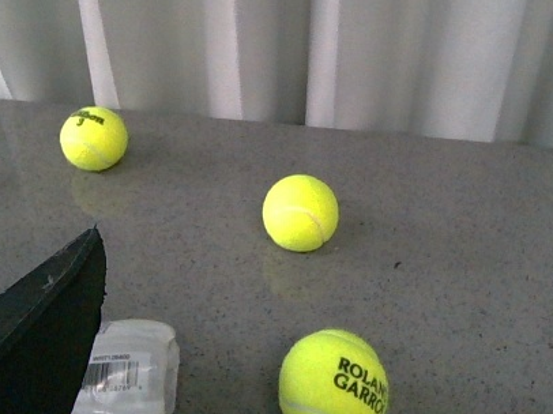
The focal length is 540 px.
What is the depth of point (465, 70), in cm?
63.5
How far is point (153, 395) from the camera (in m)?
0.308
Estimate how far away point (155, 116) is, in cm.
70.4
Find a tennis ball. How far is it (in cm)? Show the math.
Location: (334, 388)
Edge pixels: (279, 387), (387, 387)
Size in pixels = 387 − 279 = 108 px
Actual size ≈ 6.3 cm
Distance = focal length × actual size / size in pixels = 540 × 6.3 / 108 = 31.5 cm
